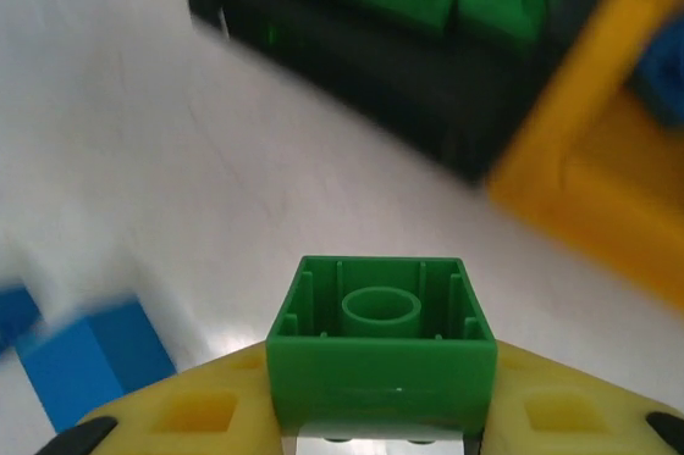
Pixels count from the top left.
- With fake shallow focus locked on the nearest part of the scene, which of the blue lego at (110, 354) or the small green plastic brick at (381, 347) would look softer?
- the blue lego
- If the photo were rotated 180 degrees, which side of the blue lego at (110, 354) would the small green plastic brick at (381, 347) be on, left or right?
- left
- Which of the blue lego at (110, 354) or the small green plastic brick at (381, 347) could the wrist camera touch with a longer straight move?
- the blue lego
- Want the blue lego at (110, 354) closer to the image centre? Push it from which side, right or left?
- left
